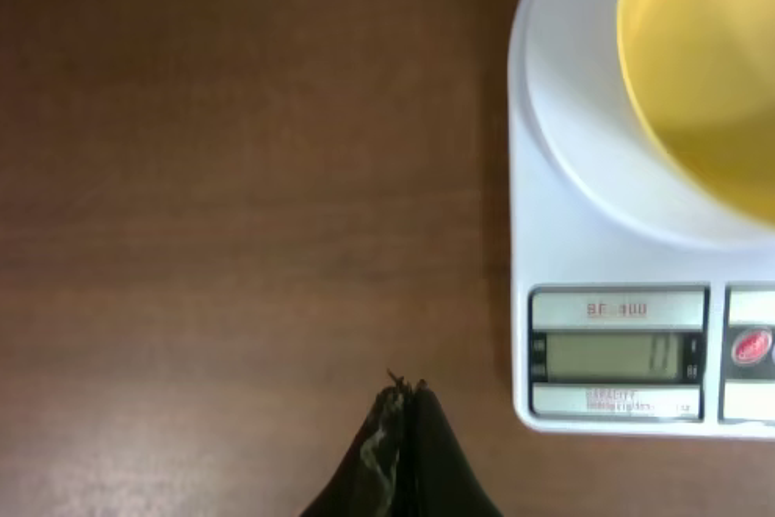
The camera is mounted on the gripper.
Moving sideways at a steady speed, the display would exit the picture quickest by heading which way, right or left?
Right.
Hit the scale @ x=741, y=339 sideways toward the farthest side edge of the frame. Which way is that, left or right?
Left.
